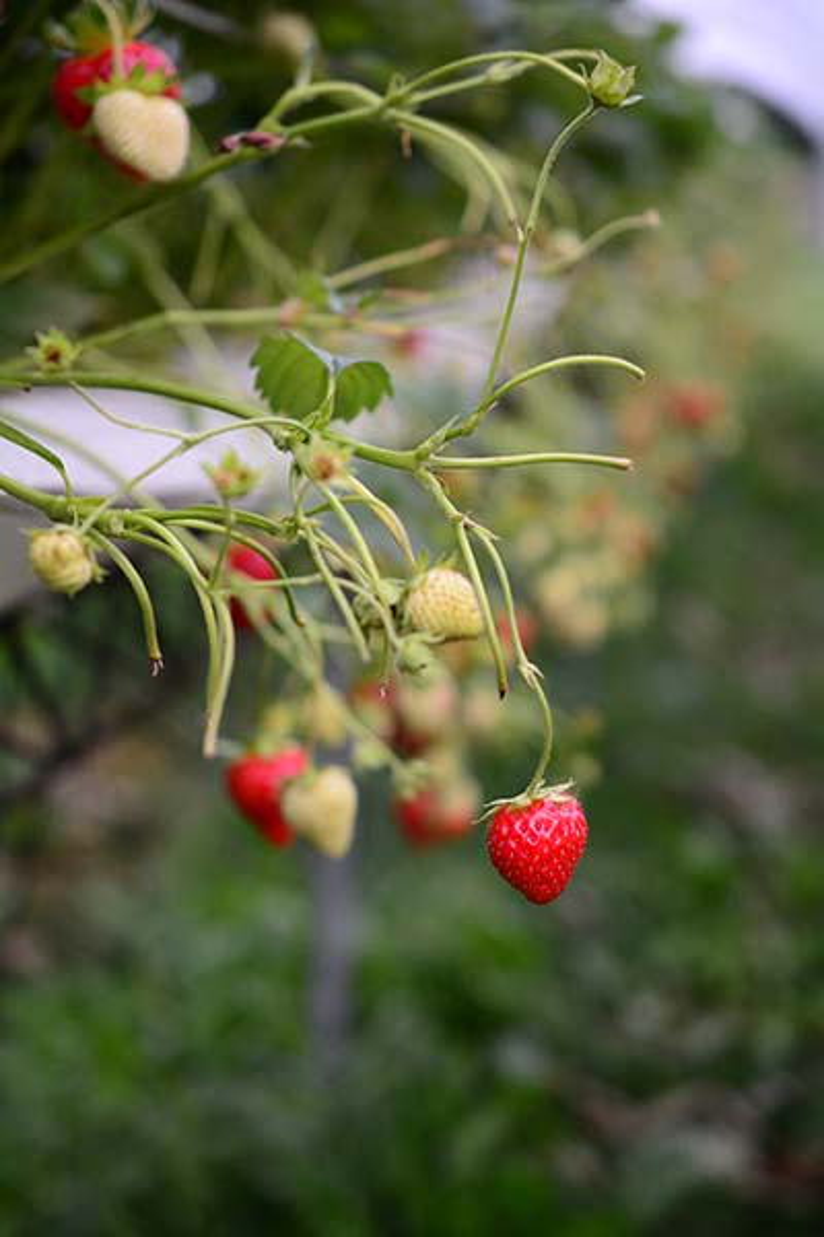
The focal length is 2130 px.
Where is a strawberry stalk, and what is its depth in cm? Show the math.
Location: (139, 598)
Opposite edges: (99, 532), (161, 669)
Apparent size = sqrt((161 - 99)^2 + (669 - 532)^2) = 150 px
True size ≈ 3.7 cm
Distance from the camera = focal length * true size / apparent size = 2130 * 3.7 / 150 = 52.5 cm
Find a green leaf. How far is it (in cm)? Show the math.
Location: (312, 378)
Opposite edges: (252, 363), (390, 394)
Apparent size = sqrt((390 - 252)^2 + (394 - 363)^2) = 141 px
True size ≈ 3.8 cm
Distance from the camera = focal length * true size / apparent size = 2130 * 3.8 / 141 = 57.4 cm
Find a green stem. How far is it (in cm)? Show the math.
Location: (528, 240)
Opposite edges: (483, 400), (588, 102)
Apparent size = sqrt((588 - 483)^2 + (400 - 102)^2) = 316 px
True size ≈ 7.6 cm
Distance from the camera = focal length * true size / apparent size = 2130 * 7.6 / 316 = 51.2 cm
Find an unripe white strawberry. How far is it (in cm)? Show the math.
Location: (143, 132)
Opposite edges: (97, 102), (184, 161)
Apparent size = sqrt((184 - 97)^2 + (161 - 102)^2) = 105 px
True size ≈ 3.0 cm
Distance from the camera = focal length * true size / apparent size = 2130 * 3.0 / 105 = 60.9 cm
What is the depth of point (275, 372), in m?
0.574
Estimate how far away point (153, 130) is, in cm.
60.0
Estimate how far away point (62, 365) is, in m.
0.568
